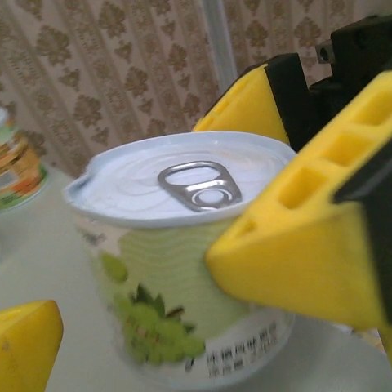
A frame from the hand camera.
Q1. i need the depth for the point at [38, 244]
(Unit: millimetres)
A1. 295 mm

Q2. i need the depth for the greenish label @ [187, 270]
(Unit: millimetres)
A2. 80 mm

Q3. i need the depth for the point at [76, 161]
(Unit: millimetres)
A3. 707 mm

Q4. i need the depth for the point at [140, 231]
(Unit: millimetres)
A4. 75 mm

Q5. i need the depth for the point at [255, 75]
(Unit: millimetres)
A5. 136 mm

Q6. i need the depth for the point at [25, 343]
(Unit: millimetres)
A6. 82 mm

